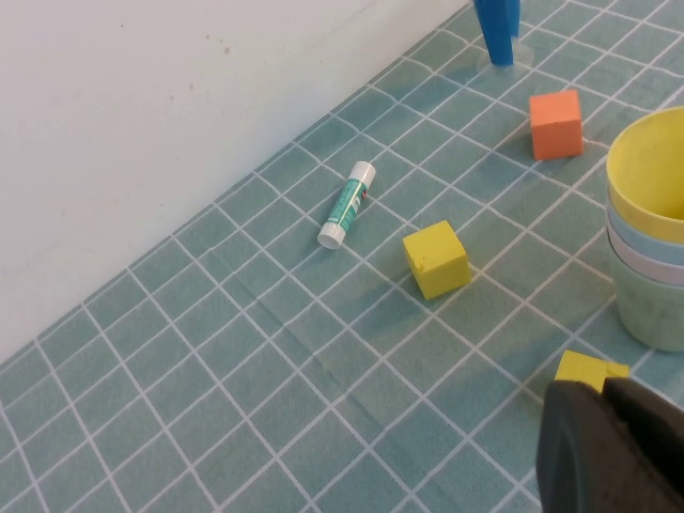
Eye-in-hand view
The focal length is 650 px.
Need the camera-distance difference: point x=378, y=227 minus point x=453, y=361. Answer: 97 millimetres.
Depth reading at point x=584, y=16? Answer: 619 millimetres.
Who is nearer to the camera, point x=641, y=460 or point x=666, y=302? Answer: Point x=641, y=460.
